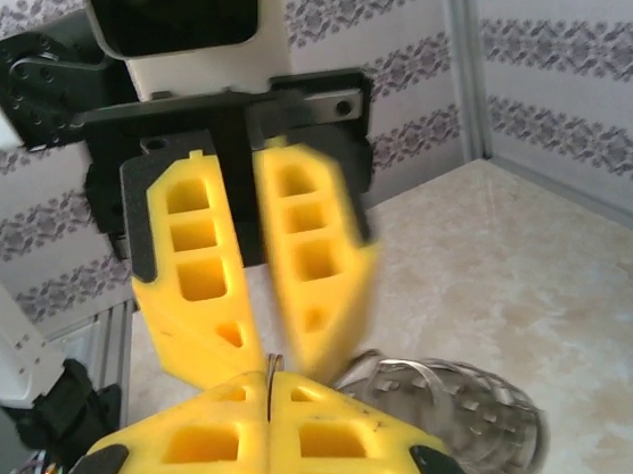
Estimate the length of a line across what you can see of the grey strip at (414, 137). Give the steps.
True span ≈ 6.7 cm
Edges: (408, 122), (421, 153)
Apparent span = sqrt((421 - 408)^2 + (153 - 122)^2) = 34 px
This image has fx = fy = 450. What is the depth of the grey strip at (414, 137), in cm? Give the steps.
Depth = focal length * true span / apparent span = 450 * 6.7 / 34 = 88.7 cm
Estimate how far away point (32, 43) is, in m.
0.211
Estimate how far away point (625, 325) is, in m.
0.466
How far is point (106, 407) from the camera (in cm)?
60.4
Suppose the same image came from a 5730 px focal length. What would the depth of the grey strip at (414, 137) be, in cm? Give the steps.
Depth = focal length * true span / apparent span = 5730 * 6.7 / 34 = 1129.1 cm
